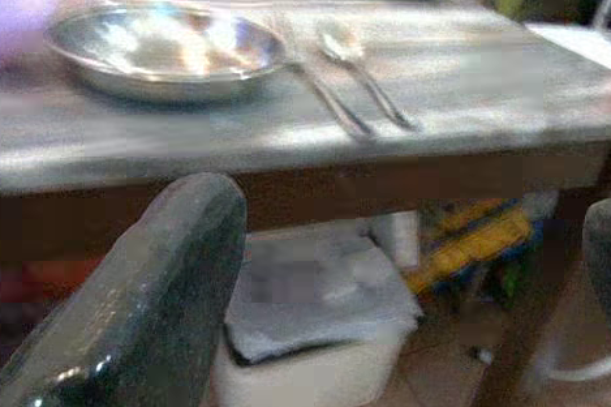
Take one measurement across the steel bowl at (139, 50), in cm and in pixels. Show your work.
True span ≈ 16.0 cm
Endpoints: (50, 47), (285, 57)
Span in pixels = √((285 − 50)² + (57 − 47)²) = 235 px
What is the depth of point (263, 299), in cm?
84.8
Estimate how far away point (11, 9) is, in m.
0.303
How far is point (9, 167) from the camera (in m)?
0.273
